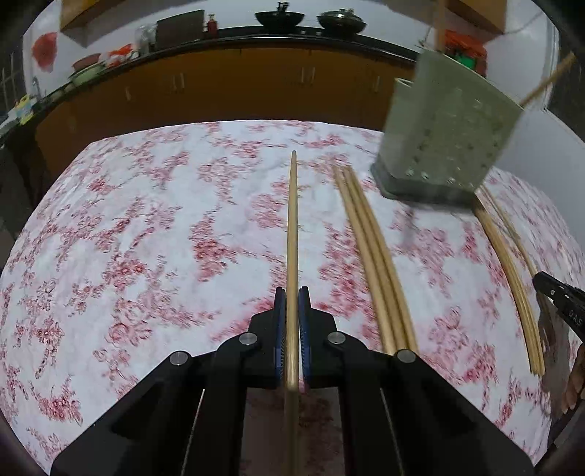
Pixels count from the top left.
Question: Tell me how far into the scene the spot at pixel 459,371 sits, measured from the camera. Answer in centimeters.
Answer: 9.8 cm

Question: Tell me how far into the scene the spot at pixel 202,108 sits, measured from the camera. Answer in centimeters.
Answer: 113.7 cm

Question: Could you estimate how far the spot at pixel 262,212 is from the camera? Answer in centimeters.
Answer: 17.5 cm

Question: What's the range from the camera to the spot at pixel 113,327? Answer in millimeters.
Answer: 103 mm

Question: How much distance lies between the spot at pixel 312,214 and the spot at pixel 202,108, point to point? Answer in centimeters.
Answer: 135.2 cm

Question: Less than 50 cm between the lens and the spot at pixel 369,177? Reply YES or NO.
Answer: YES

